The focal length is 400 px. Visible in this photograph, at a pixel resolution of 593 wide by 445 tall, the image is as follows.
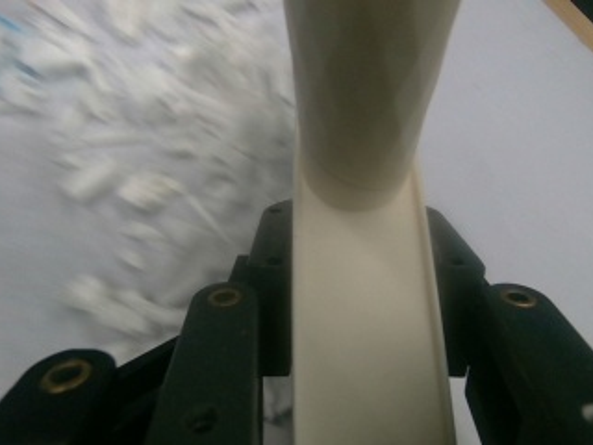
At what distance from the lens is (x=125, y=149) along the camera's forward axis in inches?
6.19

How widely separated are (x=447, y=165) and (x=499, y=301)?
14.9 cm

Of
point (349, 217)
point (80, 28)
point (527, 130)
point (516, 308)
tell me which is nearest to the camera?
point (516, 308)

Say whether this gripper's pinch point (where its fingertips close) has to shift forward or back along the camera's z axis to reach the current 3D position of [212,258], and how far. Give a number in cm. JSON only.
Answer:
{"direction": "forward", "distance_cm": 3.6}

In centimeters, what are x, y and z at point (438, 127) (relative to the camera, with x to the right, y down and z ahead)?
(7.8, -5.2, 21.6)

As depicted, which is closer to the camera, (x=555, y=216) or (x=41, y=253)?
(x=41, y=253)

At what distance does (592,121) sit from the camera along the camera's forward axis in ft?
0.868

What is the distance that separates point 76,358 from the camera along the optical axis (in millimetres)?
63

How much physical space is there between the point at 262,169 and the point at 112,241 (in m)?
0.064

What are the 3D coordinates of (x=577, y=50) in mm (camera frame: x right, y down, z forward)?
(220, -135, 303)

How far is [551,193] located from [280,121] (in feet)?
0.518

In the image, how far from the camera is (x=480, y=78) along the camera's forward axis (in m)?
0.249

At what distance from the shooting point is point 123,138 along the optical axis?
159 mm

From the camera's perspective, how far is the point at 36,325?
125mm

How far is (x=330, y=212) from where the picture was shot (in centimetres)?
8.8

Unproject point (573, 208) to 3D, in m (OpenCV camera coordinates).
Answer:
(0.157, -0.008, 0.219)

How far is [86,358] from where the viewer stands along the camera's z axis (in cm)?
6.3

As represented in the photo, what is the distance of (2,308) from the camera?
0.408ft

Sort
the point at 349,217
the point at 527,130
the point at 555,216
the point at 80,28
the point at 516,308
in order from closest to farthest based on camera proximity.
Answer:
the point at 516,308, the point at 349,217, the point at 80,28, the point at 555,216, the point at 527,130

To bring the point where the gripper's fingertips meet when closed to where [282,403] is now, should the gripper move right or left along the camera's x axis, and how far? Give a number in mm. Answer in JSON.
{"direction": "left", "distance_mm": 18}

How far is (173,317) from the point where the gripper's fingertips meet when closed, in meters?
0.065

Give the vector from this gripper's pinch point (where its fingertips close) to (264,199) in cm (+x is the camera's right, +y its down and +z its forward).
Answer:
(-2.7, -1.6, 5.4)

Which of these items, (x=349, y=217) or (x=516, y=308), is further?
(x=349, y=217)

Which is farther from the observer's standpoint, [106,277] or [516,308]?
[106,277]

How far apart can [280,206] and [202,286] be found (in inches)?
2.05

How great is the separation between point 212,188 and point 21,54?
9.3cm

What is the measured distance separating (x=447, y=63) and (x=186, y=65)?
0.158 meters
